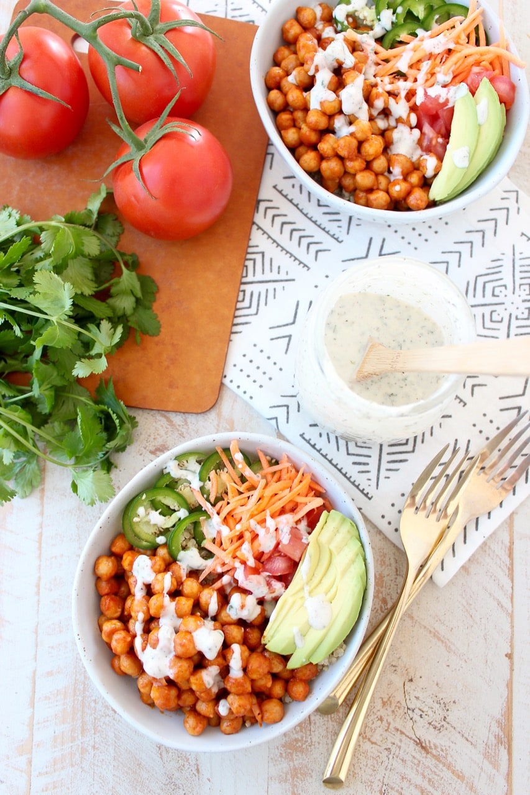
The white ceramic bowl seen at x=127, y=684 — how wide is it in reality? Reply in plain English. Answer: I'd estimate 6.6 inches.
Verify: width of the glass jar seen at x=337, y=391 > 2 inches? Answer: yes
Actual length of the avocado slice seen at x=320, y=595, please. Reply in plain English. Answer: It measures roughly 3.2 inches.
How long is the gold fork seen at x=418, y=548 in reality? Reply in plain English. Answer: Around 7.8 inches long.
